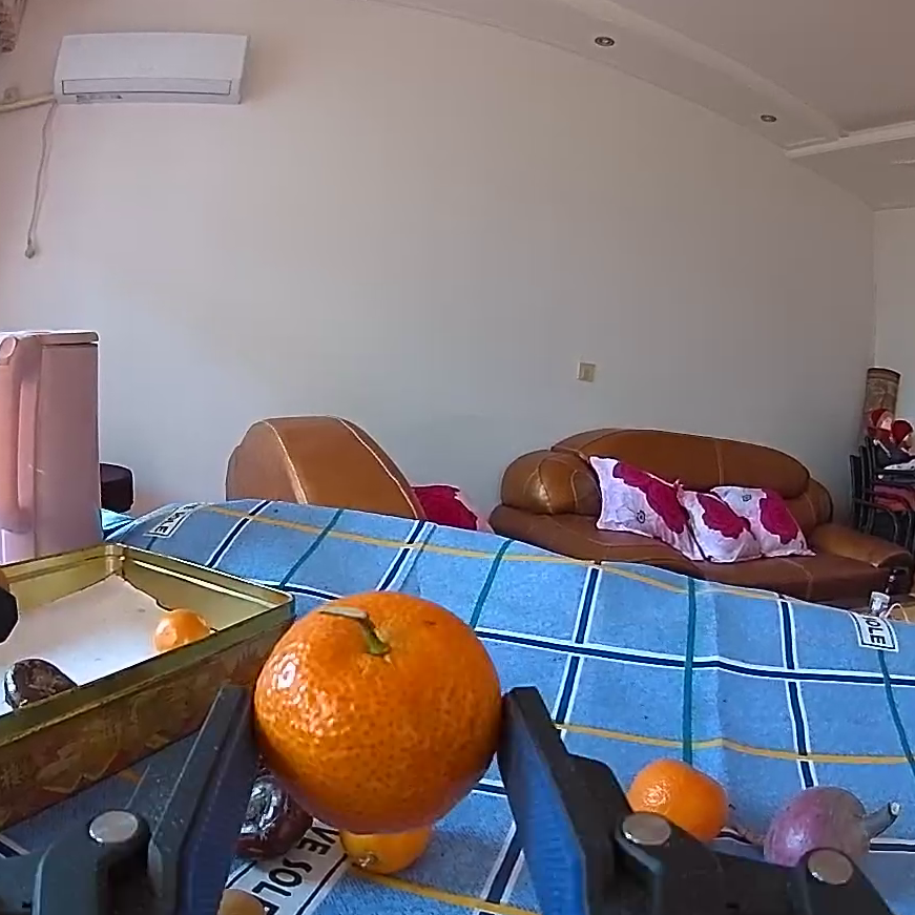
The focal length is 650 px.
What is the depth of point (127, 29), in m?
1.980
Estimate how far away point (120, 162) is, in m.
2.168
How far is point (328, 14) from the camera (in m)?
2.171
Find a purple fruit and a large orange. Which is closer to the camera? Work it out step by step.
Purple fruit: pixel (825, 815), depth ≈ 19.5 cm
Large orange: pixel (380, 692), depth ≈ 10.1 cm
Comparison: 10.1 < 19.5
Answer: large orange
